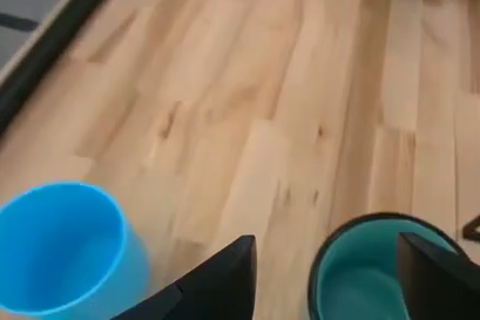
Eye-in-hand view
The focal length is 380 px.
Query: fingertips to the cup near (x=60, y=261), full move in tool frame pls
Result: 19.0 centimetres left, 10.2 centimetres down and 15.9 centimetres forward.
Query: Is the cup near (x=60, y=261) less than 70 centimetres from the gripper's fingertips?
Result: Yes.
